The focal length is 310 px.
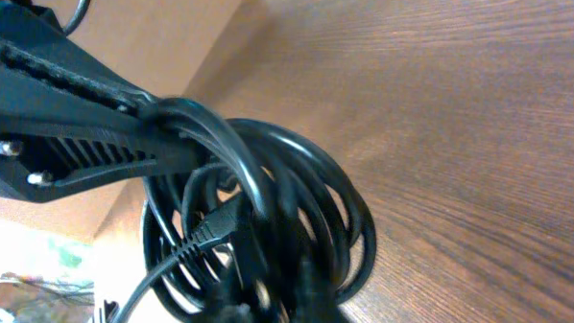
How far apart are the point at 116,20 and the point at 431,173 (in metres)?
0.758

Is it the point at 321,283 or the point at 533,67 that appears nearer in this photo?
the point at 321,283

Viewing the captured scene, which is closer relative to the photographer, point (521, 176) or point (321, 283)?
point (321, 283)

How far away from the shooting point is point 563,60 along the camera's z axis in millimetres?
203

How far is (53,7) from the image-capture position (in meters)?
0.621

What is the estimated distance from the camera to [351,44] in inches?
14.96

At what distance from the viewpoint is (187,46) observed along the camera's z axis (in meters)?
0.792

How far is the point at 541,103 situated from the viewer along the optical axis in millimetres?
200

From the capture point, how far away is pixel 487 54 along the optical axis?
243 millimetres

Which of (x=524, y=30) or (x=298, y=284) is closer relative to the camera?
(x=298, y=284)

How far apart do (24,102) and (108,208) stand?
0.829 meters

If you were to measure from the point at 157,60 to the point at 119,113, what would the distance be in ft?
2.431

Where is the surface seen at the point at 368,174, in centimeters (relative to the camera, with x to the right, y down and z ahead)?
(6.9, 1.1, 26.9)

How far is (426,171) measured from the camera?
23.3cm

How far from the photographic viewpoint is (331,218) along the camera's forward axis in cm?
10.0

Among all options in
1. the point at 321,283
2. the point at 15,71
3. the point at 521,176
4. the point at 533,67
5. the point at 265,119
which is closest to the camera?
the point at 321,283

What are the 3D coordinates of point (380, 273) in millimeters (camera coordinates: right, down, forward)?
(66, 79, 222)

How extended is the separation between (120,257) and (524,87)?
26.01 inches

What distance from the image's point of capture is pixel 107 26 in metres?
0.687

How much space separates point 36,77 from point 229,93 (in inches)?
19.35

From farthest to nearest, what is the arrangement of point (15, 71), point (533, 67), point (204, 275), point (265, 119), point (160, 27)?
1. point (160, 27)
2. point (265, 119)
3. point (533, 67)
4. point (204, 275)
5. point (15, 71)

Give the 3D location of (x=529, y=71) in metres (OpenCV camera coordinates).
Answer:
(0.165, -0.062, 0.214)
